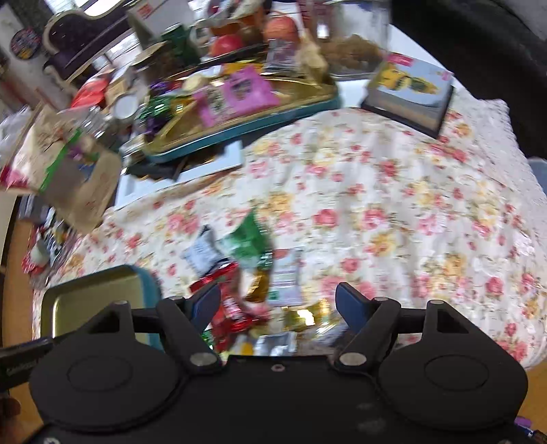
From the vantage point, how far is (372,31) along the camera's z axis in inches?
11.60

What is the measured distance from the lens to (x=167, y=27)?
16.41 inches

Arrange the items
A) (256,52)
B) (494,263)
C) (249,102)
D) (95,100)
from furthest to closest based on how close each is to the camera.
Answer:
(95,100)
(256,52)
(249,102)
(494,263)

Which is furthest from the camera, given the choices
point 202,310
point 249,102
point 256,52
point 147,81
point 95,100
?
point 95,100

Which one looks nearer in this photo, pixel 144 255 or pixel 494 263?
pixel 494 263

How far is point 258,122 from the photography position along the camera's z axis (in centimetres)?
32.7

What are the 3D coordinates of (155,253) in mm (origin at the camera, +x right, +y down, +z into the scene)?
(-173, 40, 324)

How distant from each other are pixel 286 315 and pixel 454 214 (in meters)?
0.222

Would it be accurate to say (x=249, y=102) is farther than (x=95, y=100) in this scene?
No

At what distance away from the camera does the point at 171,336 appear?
0.064 meters

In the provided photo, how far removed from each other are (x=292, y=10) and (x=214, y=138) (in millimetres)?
588

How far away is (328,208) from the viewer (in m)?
0.281

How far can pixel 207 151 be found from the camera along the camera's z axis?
1.190 ft

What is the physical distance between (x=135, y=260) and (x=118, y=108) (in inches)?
11.82

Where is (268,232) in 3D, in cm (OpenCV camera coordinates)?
(-1.3, 0.9, 29.5)

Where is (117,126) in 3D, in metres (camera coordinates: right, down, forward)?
(-0.319, -0.194, 0.401)

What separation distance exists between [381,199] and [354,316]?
0.658ft

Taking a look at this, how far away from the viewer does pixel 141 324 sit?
0.263 ft

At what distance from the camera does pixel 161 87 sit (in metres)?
0.360

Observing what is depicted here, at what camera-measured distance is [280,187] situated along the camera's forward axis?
1.026 ft

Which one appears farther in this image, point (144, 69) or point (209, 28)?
point (209, 28)

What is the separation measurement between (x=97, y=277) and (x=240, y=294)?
24.3 centimetres

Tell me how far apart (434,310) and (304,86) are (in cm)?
34.4
